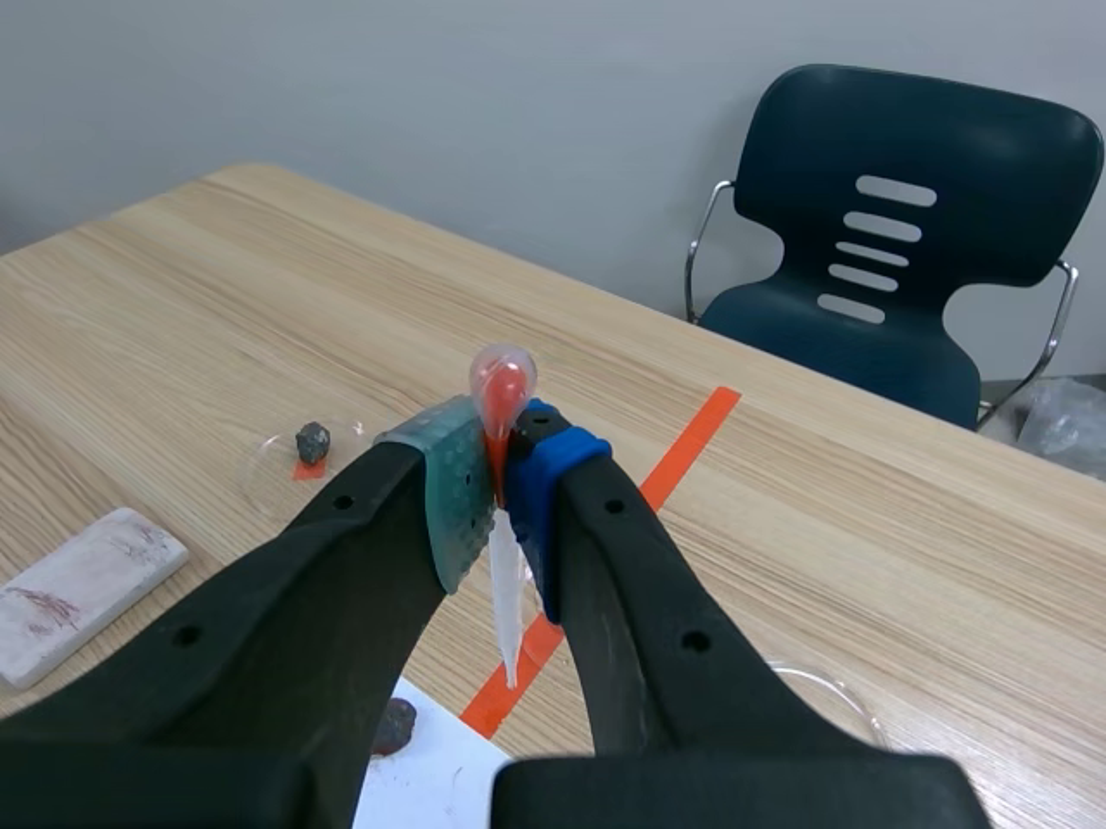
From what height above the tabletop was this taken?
~35 centimeters.
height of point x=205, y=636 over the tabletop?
~30 centimeters.
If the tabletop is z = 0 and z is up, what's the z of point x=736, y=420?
~0 centimeters.
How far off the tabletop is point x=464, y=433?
~28 centimeters.
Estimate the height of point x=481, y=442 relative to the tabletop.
~27 centimeters.
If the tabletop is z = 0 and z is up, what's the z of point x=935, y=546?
~0 centimeters.
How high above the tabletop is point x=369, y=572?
~28 centimeters.
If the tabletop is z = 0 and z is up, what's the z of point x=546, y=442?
~28 centimeters.
